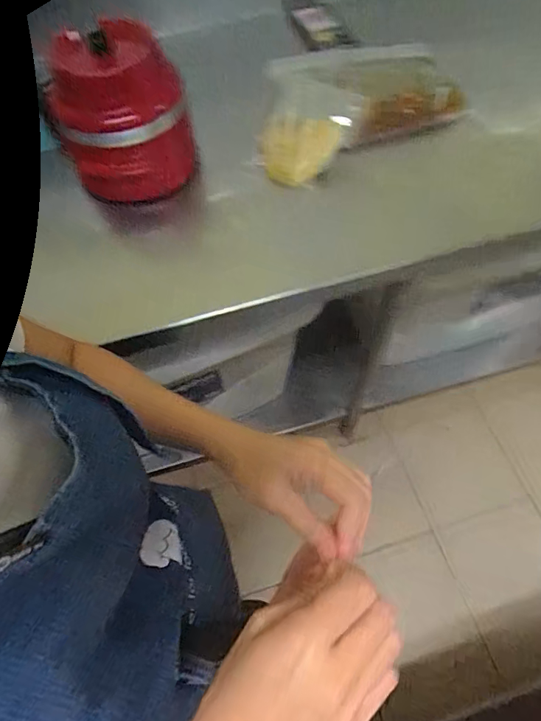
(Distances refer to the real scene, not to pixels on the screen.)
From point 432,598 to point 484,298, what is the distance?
0.78 m

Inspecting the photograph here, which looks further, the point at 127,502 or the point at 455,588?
the point at 455,588

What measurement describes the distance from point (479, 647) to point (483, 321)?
861 mm

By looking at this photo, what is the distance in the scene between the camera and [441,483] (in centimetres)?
127.8

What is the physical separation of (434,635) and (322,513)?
1.09 metres

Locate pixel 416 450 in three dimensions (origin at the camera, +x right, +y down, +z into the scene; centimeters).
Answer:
(44.6, 27.5, 134.2)

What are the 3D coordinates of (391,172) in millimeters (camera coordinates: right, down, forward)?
(186, -288, 675)

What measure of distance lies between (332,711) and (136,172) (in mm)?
607

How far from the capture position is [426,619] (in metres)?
1.12

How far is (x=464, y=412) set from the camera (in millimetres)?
1320

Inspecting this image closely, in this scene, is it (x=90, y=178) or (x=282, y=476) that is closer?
(x=282, y=476)

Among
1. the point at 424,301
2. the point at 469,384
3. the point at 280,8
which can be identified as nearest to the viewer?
the point at 280,8

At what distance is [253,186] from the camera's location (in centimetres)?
65.5

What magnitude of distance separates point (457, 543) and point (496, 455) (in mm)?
267

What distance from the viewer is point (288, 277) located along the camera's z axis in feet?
2.44

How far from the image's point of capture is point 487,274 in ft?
2.74

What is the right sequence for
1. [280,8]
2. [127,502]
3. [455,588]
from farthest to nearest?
[455,588]
[280,8]
[127,502]

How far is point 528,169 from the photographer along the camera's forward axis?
0.69 m

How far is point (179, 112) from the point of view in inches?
23.30

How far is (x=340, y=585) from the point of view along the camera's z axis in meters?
0.21

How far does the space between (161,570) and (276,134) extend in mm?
608

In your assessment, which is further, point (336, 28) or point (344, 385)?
point (344, 385)

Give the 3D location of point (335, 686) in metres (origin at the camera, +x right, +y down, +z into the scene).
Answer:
(0.028, 0.138, 0.186)
